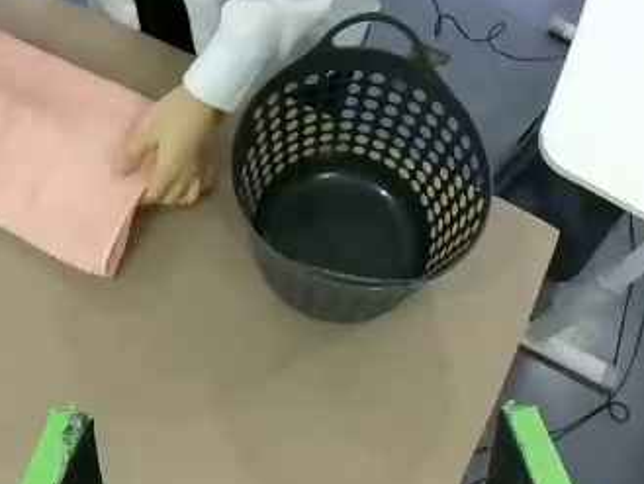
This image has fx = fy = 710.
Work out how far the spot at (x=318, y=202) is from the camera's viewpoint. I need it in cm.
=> 83.0
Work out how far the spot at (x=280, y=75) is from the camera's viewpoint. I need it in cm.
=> 65.2
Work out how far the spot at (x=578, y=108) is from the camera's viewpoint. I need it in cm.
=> 93.4
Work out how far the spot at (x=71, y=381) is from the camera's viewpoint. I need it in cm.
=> 72.9
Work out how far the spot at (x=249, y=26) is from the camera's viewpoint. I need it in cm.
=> 70.1
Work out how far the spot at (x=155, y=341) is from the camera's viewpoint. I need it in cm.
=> 75.5
